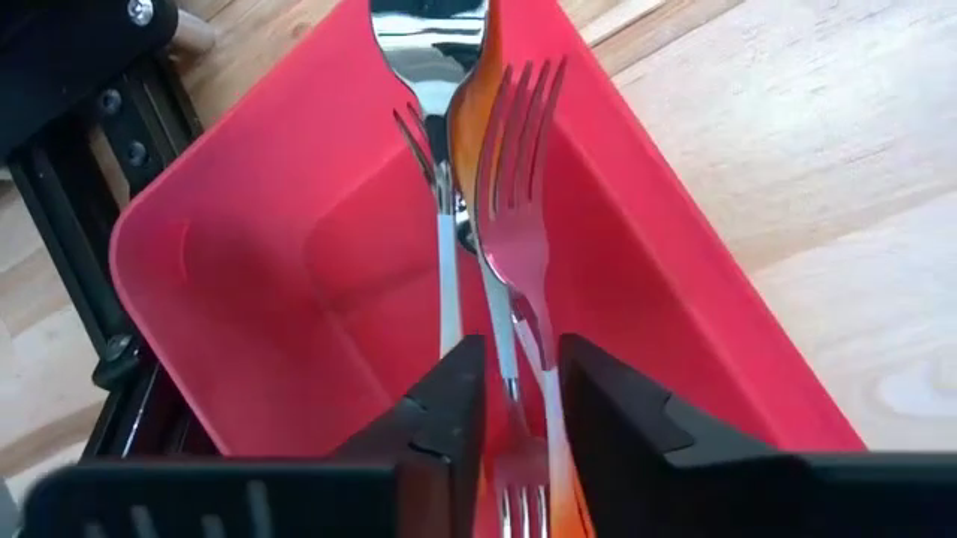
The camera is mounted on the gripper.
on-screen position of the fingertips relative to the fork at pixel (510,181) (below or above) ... Below.
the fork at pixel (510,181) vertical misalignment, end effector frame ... Up: 4 cm.
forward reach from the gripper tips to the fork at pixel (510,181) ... 1 cm.
